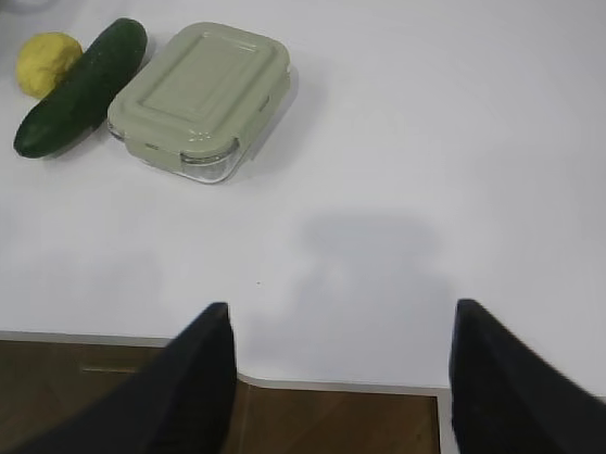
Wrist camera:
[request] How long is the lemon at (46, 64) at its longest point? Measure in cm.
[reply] 6.4 cm
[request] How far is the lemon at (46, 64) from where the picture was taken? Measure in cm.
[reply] 45.1 cm
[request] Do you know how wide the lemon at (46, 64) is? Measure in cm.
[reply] 4.1 cm
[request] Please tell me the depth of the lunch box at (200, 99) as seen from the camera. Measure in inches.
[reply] 15.7 in
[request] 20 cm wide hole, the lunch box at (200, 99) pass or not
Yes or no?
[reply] Yes
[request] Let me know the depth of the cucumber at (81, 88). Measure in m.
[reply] 0.436 m
